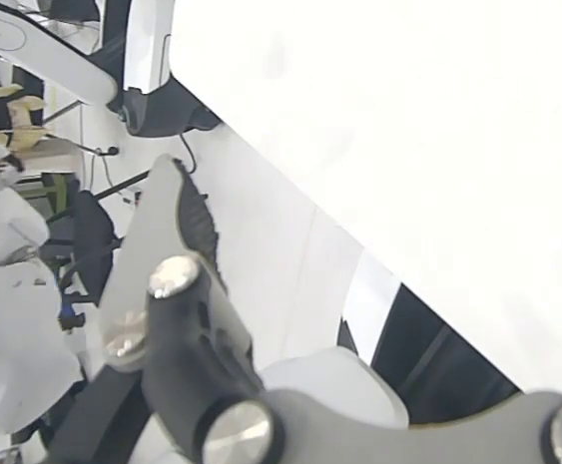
### Let me know the depth of point (532, 364). I need it in cm. Tell me briefly.
Point (532, 364) is at a depth of 28.3 centimetres.

### Let me know the depth of point (222, 137). I need it in cm. Tell me briefly.
Point (222, 137) is at a depth of 221.4 centimetres.

### Let me know the depth of point (423, 192). I need it in cm. Tell me briefly.
Point (423, 192) is at a depth of 34.3 centimetres.

### Let me know the depth of point (339, 194). I need it in cm. Tell me briefly.
Point (339, 194) is at a depth of 44.1 centimetres.

### Let me know the depth of point (283, 303). I need it in cm. Tell me briefly.
Point (283, 303) is at a depth of 208.8 centimetres.

### Let me know the depth of point (500, 258). I need it in cm. Tell me briefly.
Point (500, 258) is at a depth of 29.0 centimetres.

### Length of the straight line joining point (532, 364) and point (222, 137) (cm)? Tell me briefly.
As the crow flies, point (532, 364) to point (222, 137) is 204.6 centimetres.

### If I drew a straight line from point (423, 192) to point (339, 194), how long would it be (cm)? Tell me briefly.
The straight-line distance between point (423, 192) and point (339, 194) is 11.2 centimetres.

